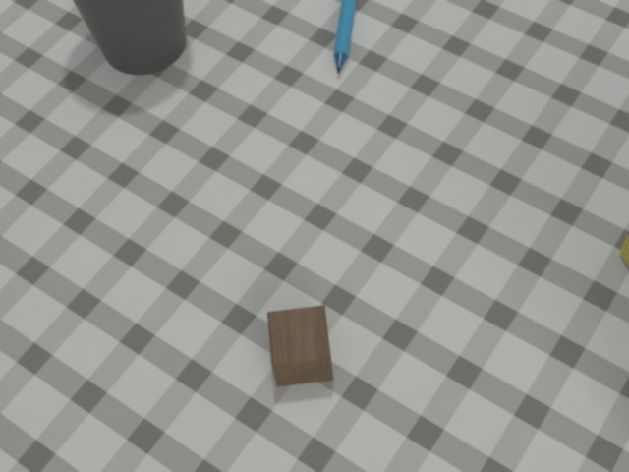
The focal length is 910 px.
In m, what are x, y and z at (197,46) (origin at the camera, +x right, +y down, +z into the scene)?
(-0.082, -0.132, 0.634)

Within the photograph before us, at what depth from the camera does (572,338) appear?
0.50 m

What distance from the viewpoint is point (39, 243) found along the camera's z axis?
0.56m

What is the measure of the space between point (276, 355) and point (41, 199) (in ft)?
0.66

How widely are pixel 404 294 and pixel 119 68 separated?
0.26 metres

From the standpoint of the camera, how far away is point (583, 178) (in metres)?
0.56

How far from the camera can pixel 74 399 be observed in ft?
1.64

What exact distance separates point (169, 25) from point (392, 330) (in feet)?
0.82

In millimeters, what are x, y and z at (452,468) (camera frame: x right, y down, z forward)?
(71, 120, 466)

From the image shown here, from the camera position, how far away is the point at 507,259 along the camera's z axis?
1.736ft

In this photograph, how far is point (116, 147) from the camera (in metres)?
0.59

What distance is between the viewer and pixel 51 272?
544mm

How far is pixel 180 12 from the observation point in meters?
0.60

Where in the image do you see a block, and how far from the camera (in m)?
(300, 346), 0.474 m
